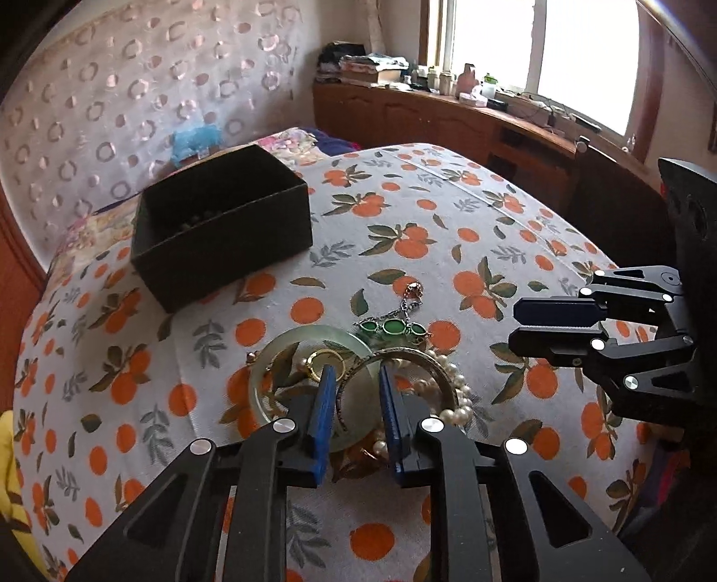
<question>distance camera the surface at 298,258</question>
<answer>8 in</answer>
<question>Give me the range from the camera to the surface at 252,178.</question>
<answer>10 in</answer>
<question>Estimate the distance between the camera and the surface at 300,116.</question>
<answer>70 in</answer>
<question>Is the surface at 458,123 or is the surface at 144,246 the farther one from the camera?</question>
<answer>The surface at 458,123</answer>
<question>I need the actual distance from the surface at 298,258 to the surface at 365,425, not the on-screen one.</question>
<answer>5 in</answer>
